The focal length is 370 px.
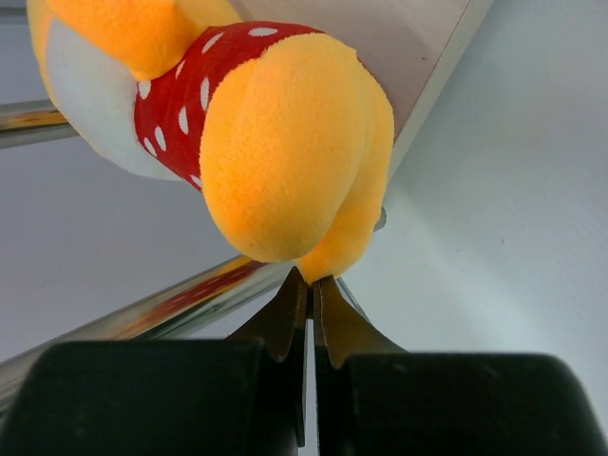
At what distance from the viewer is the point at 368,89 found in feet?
0.304

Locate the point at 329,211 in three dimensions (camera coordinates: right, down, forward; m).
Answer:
(0.005, -0.004, 0.089)

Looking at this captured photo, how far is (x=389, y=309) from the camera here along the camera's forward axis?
279mm

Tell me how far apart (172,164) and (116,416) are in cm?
11.0

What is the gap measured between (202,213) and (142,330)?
0.731ft

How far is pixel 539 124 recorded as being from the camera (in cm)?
16.6

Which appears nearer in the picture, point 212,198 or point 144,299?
point 212,198

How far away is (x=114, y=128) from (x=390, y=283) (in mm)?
201

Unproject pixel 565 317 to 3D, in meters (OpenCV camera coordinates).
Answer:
(0.130, 0.045, 0.186)

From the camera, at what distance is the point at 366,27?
14.1 centimetres

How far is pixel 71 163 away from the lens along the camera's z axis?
334mm

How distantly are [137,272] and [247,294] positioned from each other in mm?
170

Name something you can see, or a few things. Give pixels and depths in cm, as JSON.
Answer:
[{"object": "silver shelf leg", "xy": [142, 309], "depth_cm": 15.8}]

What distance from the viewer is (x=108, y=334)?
147 mm

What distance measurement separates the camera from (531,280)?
0.193m

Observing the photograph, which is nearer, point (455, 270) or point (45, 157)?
point (455, 270)

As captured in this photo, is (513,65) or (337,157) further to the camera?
(513,65)

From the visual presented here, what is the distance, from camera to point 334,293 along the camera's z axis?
0.112m
